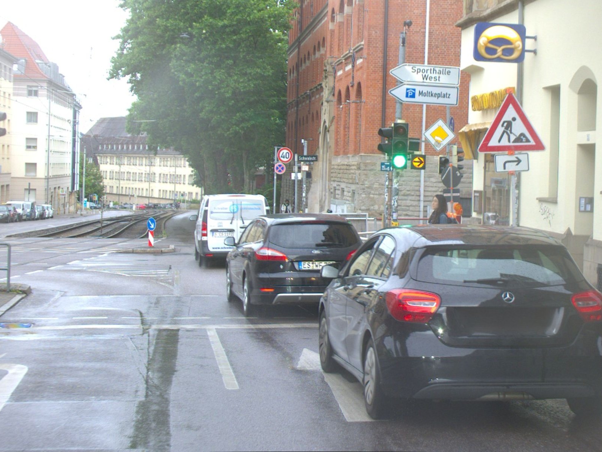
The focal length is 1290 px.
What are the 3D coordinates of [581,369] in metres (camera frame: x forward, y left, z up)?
(8.72, -1.90, -0.97)

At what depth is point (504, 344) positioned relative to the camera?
866 centimetres

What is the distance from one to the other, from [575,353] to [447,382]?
0.91 meters

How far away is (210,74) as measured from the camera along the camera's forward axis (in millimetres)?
70858

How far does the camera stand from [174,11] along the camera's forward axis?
74703 mm

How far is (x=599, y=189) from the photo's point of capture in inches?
811

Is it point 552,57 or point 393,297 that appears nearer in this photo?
point 393,297

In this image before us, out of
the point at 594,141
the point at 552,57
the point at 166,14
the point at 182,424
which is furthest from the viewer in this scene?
the point at 166,14

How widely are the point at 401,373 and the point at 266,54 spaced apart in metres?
65.1

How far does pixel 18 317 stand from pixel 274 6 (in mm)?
55209

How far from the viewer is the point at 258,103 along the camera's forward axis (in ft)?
242

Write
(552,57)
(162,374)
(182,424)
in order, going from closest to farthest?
1. (182,424)
2. (162,374)
3. (552,57)

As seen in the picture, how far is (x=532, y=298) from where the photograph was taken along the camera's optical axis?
8681 mm

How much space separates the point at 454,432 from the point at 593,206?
40.6ft

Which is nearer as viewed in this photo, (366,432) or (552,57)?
(366,432)

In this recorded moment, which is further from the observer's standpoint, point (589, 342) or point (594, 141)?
point (594, 141)

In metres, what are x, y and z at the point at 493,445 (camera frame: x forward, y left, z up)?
(8.57, -1.28, -1.45)

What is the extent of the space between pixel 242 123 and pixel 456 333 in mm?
63620

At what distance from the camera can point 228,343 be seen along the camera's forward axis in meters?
14.9

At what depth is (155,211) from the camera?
41.2 m

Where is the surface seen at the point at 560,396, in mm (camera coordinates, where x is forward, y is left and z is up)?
(8706, -1755, -1146)

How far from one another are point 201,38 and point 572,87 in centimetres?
5433

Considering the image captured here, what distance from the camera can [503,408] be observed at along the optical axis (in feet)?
28.8
